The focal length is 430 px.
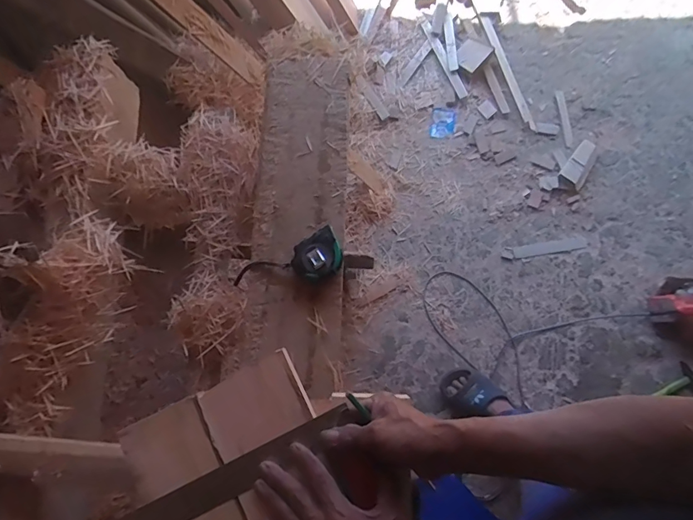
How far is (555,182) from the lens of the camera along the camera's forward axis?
1.349 m

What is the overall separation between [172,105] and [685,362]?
1.567 meters

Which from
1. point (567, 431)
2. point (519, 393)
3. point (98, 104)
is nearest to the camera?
point (567, 431)

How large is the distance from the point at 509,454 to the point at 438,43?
1.388m

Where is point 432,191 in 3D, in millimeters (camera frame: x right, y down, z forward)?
(272, -217, 1370)

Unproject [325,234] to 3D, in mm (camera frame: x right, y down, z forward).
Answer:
(-30, -37, 614)

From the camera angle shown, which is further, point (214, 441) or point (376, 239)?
point (376, 239)

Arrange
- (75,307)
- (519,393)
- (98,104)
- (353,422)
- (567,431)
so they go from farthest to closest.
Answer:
1. (519,393)
2. (98,104)
3. (75,307)
4. (353,422)
5. (567,431)

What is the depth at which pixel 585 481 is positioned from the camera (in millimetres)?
392

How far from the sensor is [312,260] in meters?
0.609

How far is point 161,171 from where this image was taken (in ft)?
2.530

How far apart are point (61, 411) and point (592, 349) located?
4.247 feet

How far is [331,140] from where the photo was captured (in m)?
0.678

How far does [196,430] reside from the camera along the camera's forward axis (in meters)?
0.496

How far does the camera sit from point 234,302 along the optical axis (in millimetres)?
729

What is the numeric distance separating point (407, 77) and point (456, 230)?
0.544 meters

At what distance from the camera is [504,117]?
1.398 metres

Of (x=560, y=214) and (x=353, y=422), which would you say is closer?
(x=353, y=422)

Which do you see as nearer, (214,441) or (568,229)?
(214,441)

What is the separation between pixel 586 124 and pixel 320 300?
1232 mm

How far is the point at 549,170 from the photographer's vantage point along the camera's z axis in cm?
137.0

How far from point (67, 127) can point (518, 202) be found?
3.891 ft

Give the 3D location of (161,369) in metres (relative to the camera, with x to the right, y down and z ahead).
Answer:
(-0.524, 0.309, 1.228)
